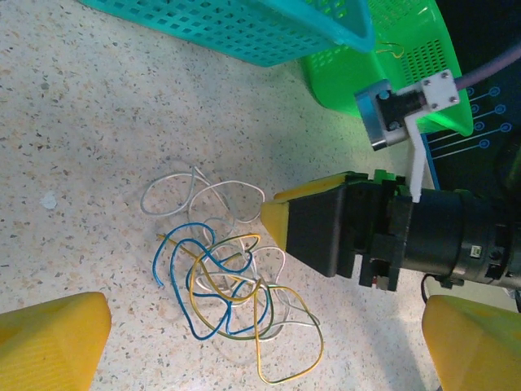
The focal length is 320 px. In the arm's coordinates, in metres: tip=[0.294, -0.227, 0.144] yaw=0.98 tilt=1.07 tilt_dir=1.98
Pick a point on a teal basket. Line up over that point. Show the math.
Teal basket: at (266, 32)
Going straight down, the gripper lands at: (107, 310)
Error right in the image ≈ 0.063 m
Error up in the image ≈ 0.209 m
Image right, in the arm's axes = (cos(yaw), sin(yaw)) = (cos(0.98), sin(0.98)) = (0.557, 0.830)
Image up, in the arm's axes = (-sin(yaw), cos(yaw)) = (-0.830, 0.557)
Move = error right × image right + error up × image up = 0.063 × (0.557, 0.830) + 0.209 × (-0.830, 0.557) = (-0.138, 0.169) m
Target = tip + move = (0.294, -0.227) + (-0.138, 0.169) = (0.156, -0.058) m
Distance to move = √((-0.138)² + 0.169²) = 0.218 m
Lined up before the move (within 0.02 m)? 0.218 ≥ 0.02, so no
